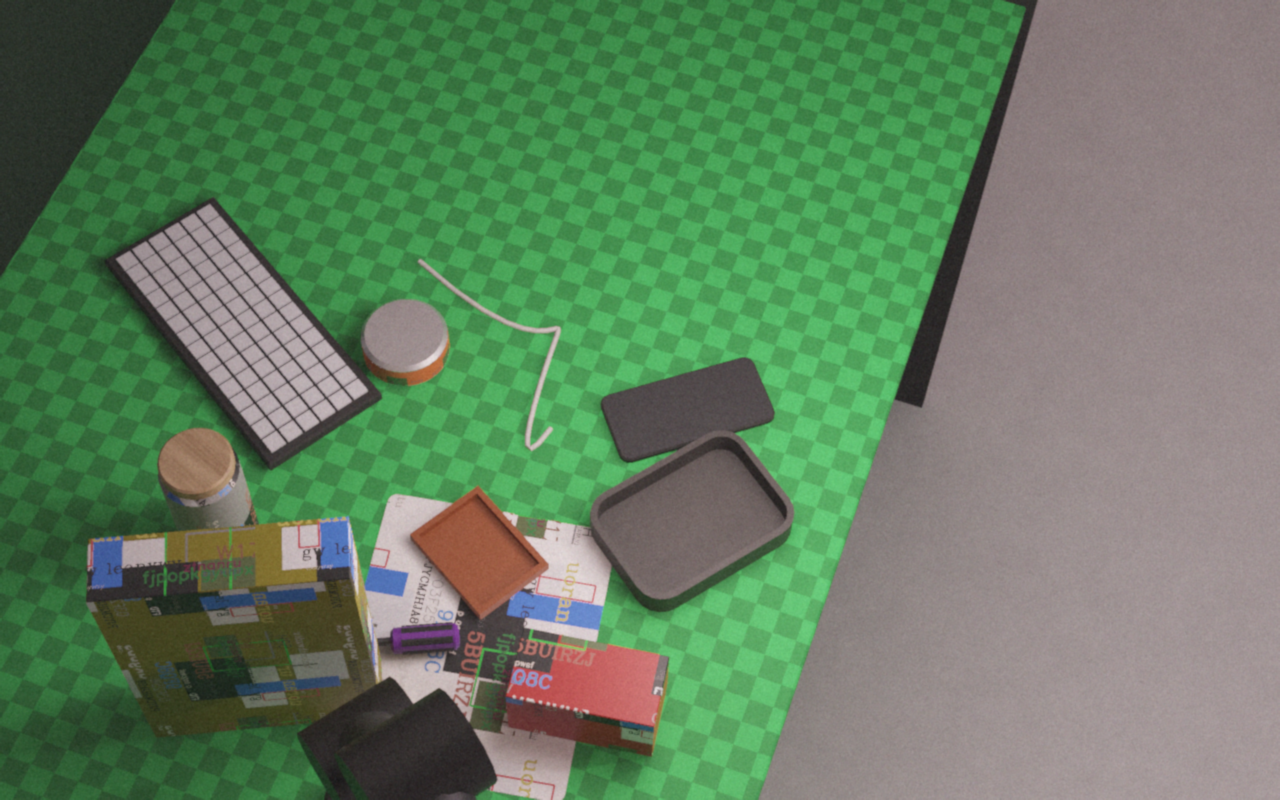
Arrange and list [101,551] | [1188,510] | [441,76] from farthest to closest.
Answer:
[1188,510], [441,76], [101,551]

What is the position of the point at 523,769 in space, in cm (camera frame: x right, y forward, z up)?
(-10.3, 174.9, -32.6)

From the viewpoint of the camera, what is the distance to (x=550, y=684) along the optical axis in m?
1.71

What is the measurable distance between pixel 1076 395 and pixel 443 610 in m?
1.45

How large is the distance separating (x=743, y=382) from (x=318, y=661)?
0.53 meters

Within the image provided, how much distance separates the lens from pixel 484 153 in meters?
2.10

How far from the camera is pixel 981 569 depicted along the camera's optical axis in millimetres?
2836

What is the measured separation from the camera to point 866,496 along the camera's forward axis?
2893 mm

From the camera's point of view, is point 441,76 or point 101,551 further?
point 441,76

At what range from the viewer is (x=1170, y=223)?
10.351ft

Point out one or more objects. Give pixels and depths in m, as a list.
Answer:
- phone [686,409]: 1.931 m
- can [405,342]: 1.932 m

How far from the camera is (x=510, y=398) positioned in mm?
1943

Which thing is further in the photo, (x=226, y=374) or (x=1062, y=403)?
(x=1062, y=403)

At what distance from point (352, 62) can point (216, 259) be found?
29.7 centimetres

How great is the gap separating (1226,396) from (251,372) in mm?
1651

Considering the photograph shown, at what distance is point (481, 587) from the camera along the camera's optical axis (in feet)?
6.02

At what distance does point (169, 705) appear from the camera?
169.8cm

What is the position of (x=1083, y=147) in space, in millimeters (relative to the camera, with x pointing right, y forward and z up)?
(723, 3229, 411)
